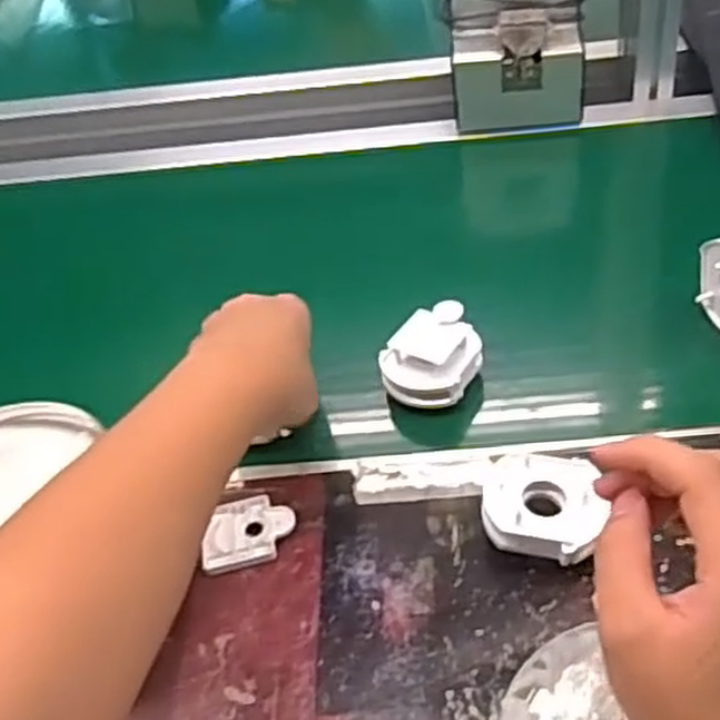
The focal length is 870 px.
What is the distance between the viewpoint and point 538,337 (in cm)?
109.5

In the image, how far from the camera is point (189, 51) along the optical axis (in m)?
1.651

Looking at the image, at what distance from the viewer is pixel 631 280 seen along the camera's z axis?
1022mm

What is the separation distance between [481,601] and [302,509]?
0.419 feet

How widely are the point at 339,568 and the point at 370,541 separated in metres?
0.024

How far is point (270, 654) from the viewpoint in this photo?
1.584ft

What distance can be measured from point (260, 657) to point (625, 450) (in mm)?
249

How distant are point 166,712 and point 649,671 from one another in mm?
265

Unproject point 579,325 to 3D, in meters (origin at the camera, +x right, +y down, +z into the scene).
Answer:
(0.278, -0.043, 1.074)

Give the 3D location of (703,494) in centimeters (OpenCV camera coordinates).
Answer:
(13.0, 5.1, 31.6)

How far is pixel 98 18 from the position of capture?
5.330 feet

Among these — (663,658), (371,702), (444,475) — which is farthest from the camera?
(444,475)

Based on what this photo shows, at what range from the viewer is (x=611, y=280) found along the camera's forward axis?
103.1 cm

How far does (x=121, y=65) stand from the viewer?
171.5cm

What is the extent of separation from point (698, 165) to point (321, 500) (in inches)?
23.46

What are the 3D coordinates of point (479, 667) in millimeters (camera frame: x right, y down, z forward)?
(64, 163, 457)

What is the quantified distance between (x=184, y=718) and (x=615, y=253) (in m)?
0.741

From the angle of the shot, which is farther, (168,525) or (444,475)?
(444,475)

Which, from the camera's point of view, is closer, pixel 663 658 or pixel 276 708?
pixel 663 658

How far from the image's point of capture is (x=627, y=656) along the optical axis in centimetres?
32.6

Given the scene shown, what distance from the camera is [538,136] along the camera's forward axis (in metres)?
0.860

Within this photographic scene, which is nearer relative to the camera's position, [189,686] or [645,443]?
[645,443]

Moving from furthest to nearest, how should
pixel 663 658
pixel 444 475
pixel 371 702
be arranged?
pixel 444 475 > pixel 371 702 > pixel 663 658
